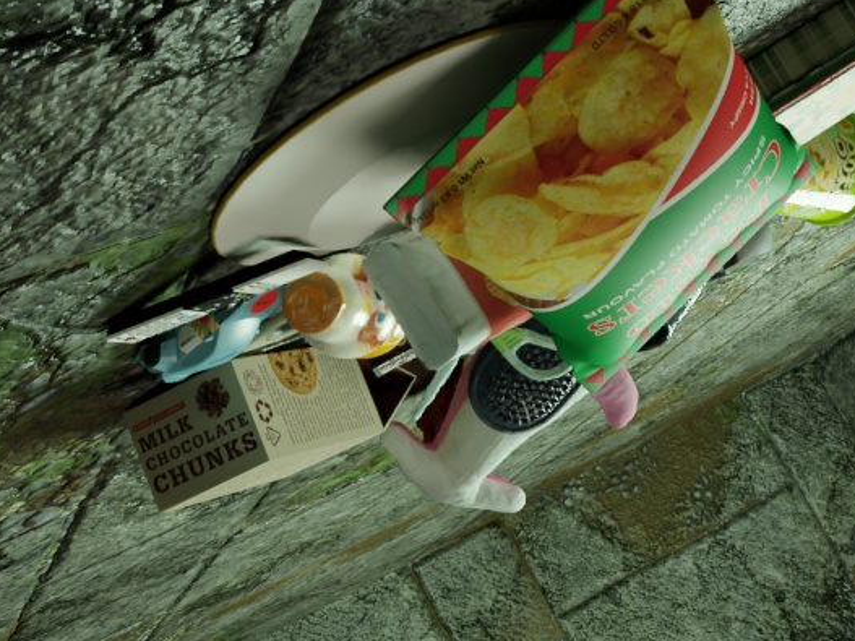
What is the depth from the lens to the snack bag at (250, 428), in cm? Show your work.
Edges: (143, 473), (409, 377)
Actual size across the line of sight ≈ 19.8 cm
Apparent size = sqrt((409 - 143)^2 + (473 - 377)^2) = 283 px
Focal length ≈ 1490 px
Depth = focal length * actual size / apparent size = 1490 * 19.8 / 283 = 104.2 cm
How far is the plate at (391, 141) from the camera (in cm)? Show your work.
Edges: (231, 256), (555, 21)
Actual size across the line of sight ≈ 21.4 cm
Apparent size = sqrt((555 - 231)^2 + (256 - 21)^2) = 400 px
Depth = focal length * actual size / apparent size = 1490 * 21.4 / 400 = 79.7 cm
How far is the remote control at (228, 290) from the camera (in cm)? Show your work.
Edges: (106, 337), (323, 255)
Actual size across the line of sight ≈ 12.4 cm
Apparent size = sqrt((323 - 106)^2 + (337 - 255)^2) = 232 px
Depth = focal length * actual size / apparent size = 1490 * 12.4 / 232 = 79.6 cm
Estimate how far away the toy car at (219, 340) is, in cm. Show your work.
Edges: (140, 360), (281, 290)
Actual size across the line of sight ≈ 9.3 cm
Apparent size = sqrt((281 - 140)^2 + (360 - 290)^2) = 157 px
Depth = focal length * actual size / apparent size = 1490 * 9.3 / 157 = 88.3 cm
